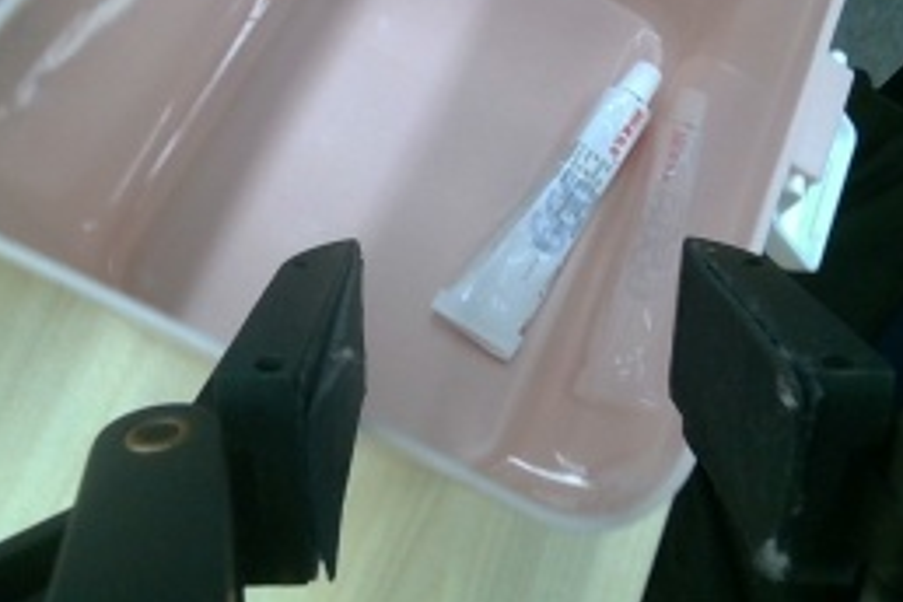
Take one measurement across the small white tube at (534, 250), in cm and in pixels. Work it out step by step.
Real size ≈ 11.2 cm
Edge pixels: (466, 334), (650, 109)
Apparent size = √((650 - 466)² + (334 - 109)²) = 291 px
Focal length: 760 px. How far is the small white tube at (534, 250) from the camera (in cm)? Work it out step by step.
Distance from the camera = focal length × real size / apparent size = 760 × 11.2 / 291 = 29.3 cm
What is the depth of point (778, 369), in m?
0.073
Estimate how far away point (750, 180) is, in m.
0.184
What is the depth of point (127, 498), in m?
0.062
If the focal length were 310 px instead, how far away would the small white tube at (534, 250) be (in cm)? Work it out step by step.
Distance from the camera = focal length × real size / apparent size = 310 × 11.2 / 291 = 11.9 cm
